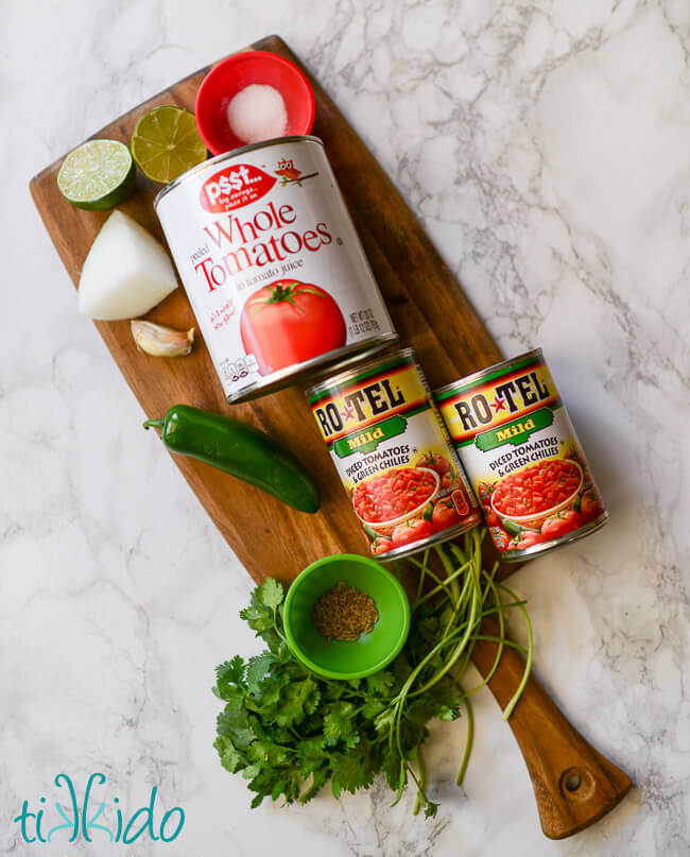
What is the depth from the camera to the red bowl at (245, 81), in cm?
65.2
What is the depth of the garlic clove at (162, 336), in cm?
68.5
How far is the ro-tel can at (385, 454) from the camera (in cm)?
61.1
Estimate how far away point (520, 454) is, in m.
0.608
